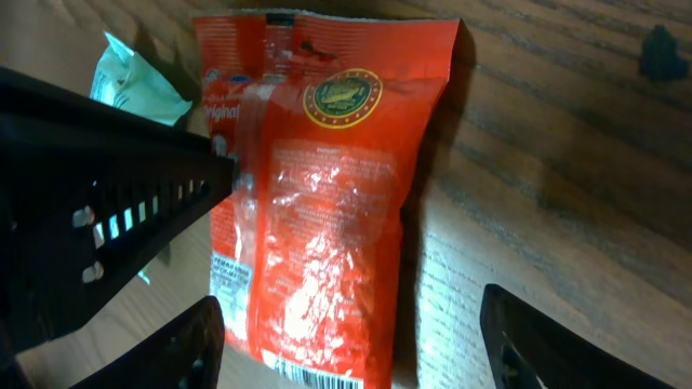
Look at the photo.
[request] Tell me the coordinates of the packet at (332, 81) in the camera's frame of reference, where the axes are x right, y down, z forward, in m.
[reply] (-0.004, -0.041, 0.129)
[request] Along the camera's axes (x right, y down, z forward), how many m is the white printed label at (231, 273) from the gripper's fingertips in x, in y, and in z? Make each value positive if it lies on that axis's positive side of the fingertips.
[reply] (-0.047, 0.000, 0.056)
